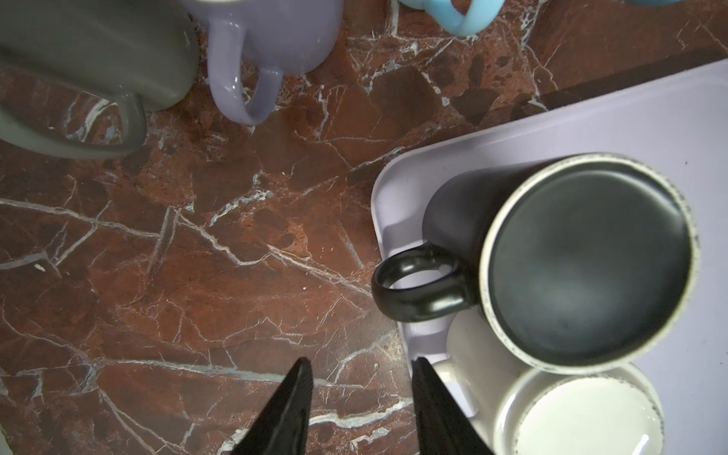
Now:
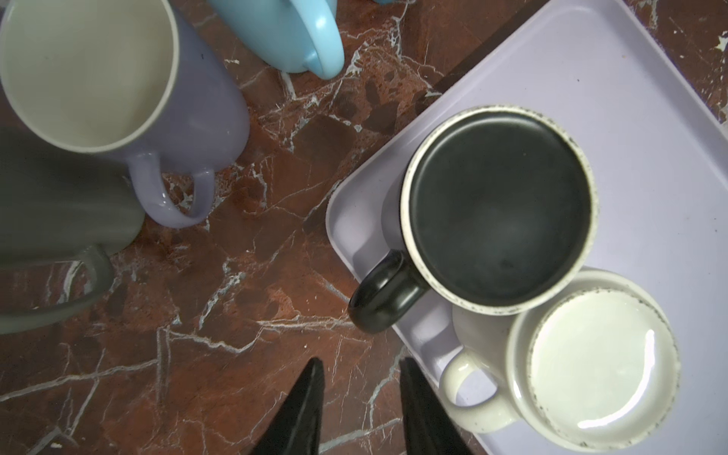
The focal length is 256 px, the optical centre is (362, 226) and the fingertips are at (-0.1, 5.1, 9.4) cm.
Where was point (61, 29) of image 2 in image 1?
out of view
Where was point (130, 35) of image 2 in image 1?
out of view
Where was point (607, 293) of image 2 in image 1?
[628, 387]
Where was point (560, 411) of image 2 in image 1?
out of view
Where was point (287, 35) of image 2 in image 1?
out of view
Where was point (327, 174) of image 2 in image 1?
[393, 134]
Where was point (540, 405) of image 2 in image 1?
[517, 449]
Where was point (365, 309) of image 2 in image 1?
[396, 295]
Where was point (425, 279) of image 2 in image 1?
[482, 301]
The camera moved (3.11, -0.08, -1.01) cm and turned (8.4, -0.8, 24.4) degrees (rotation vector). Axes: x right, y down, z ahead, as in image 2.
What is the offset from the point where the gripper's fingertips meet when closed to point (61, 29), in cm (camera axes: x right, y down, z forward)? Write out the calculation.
In image 1: out of view, so can't triangulate
Depth: about 13.3 cm
Right of the camera: about -15.7 cm
Down from the camera: about -9.6 cm
From the fingertips = (right, down, depth) - fingertips = (-15.7, -9.6, 13.3) - (-0.1, 5.1, 9.4) = (-15.6, -14.7, 3.9) cm
Between the fingers? no
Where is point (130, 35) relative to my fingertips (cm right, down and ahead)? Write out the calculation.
In image 1: out of view, so can't triangulate
Depth: about 15.2 cm
Right of the camera: about -13.9 cm
Down from the camera: about -10.7 cm
From the fingertips = (right, down, depth) - fingertips = (-13.9, -10.7, 15.2) - (-0.1, 5.1, 9.4) = (-13.8, -15.8, 5.8) cm
Between the fingers? no
